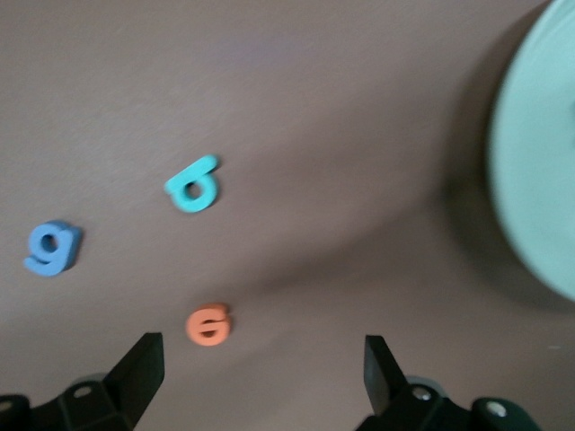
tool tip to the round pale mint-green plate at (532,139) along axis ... 1.6 inches
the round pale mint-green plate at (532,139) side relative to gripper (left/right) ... right
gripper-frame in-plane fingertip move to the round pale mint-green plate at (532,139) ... 5.8 inches right, then 3.9 inches up
